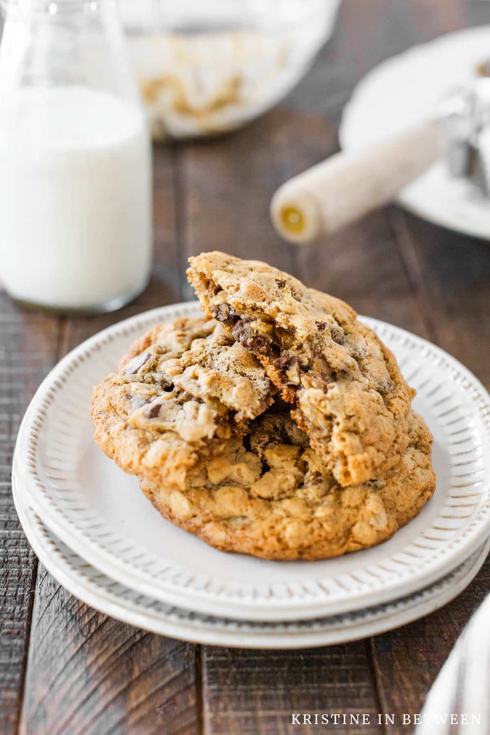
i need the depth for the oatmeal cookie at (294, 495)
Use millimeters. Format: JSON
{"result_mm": 418}
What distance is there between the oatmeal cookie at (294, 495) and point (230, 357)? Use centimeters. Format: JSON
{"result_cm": 5.7}
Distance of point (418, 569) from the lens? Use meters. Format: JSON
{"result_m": 0.396}
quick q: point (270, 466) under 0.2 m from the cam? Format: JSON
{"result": false}
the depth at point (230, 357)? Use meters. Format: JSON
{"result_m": 0.436}
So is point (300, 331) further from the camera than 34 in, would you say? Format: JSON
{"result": false}
